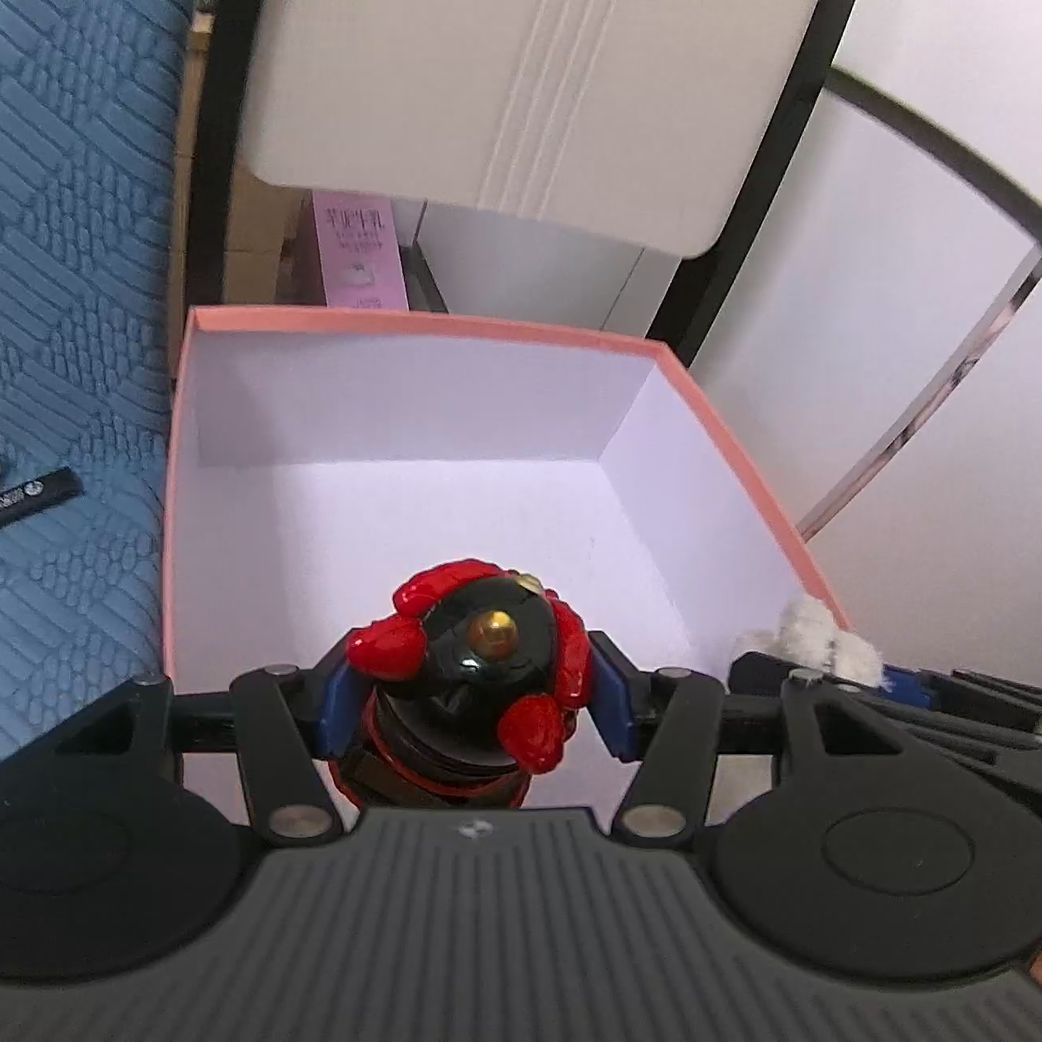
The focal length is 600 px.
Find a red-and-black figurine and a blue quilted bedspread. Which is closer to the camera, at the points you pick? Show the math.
Red-and-black figurine: at (477, 664), depth: about 11.9 cm
Blue quilted bedspread: at (40, 602), depth: about 27.9 cm
Compare the depths: 11.9 < 27.9
Closer: red-and-black figurine
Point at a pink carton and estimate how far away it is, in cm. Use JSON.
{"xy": [348, 248], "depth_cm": 100.6}
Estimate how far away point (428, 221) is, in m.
1.15
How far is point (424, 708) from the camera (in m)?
0.12
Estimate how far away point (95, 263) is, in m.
0.27
